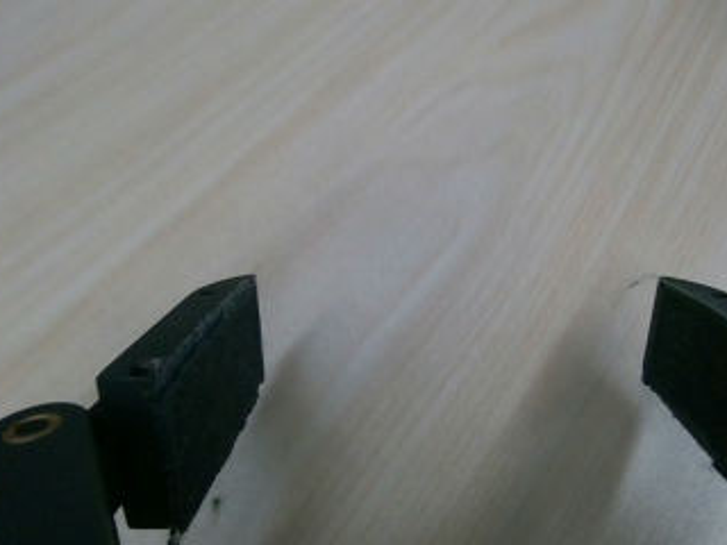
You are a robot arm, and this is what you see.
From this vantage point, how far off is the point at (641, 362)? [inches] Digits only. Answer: 4.0
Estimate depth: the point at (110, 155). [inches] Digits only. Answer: 5.6
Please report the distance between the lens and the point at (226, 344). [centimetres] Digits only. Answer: 8.2
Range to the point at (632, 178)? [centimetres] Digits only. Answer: 12.3
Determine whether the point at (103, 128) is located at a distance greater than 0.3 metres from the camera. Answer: No.
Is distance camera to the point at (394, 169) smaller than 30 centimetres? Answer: Yes.
